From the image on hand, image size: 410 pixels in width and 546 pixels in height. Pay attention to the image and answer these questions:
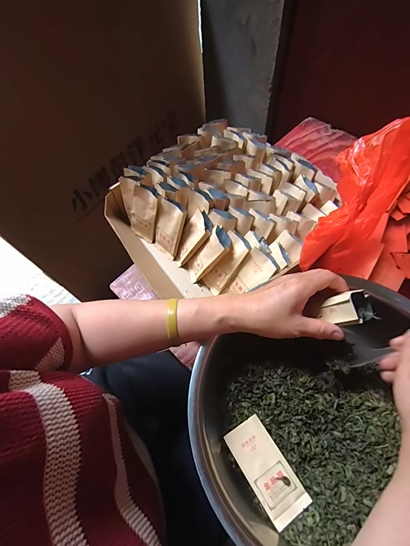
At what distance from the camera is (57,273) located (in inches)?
30.86

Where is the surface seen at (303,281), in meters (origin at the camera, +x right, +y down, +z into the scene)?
(0.112, 0.010, 0.332)

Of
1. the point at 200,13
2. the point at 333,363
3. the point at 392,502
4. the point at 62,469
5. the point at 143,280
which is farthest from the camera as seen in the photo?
the point at 200,13

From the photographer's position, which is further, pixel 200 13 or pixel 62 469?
pixel 200 13

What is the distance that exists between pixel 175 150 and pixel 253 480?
52.4 cm

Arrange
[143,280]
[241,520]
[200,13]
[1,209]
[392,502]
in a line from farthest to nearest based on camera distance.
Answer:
[200,13] > [1,209] > [143,280] > [241,520] > [392,502]

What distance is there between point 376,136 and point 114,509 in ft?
1.427

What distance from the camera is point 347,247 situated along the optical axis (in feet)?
1.447

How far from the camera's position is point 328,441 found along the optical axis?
1.188 ft

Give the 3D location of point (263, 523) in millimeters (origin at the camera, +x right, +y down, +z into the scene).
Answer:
(67, 290, 335)

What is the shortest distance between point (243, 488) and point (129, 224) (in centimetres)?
47.1

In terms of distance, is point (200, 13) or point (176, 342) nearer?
point (176, 342)

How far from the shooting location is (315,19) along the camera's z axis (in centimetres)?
59.2

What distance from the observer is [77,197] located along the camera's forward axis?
2.445ft

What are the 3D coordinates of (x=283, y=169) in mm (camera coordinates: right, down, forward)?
(133, -177, 495)

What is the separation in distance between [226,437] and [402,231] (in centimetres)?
44.1

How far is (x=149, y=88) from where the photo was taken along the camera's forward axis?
119.9cm

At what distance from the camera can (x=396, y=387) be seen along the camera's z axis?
299 millimetres

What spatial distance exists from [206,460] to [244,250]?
0.280 meters

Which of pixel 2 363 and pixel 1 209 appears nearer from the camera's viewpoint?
pixel 2 363

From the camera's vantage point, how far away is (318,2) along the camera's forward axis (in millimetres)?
573

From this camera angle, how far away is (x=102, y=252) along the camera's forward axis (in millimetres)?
833

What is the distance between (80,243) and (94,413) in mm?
616
